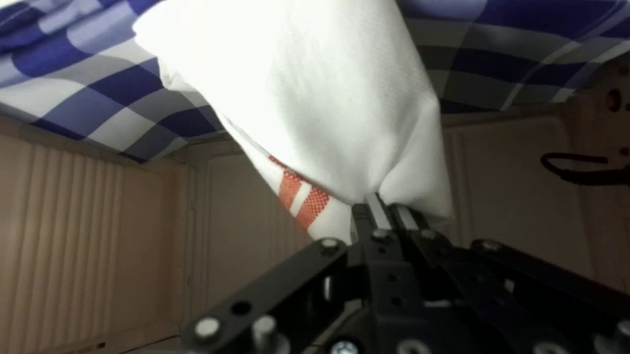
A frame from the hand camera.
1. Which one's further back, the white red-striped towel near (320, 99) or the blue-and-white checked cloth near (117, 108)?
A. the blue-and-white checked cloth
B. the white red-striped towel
A
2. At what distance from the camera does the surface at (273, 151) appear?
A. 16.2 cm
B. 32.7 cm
A
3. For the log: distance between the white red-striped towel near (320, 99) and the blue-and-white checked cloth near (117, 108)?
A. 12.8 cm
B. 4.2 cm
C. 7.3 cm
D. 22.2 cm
D
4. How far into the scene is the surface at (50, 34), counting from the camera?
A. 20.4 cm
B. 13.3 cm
A
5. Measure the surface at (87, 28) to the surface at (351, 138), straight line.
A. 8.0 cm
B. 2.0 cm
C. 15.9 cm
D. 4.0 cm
C
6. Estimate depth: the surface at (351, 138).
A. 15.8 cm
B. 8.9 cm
A
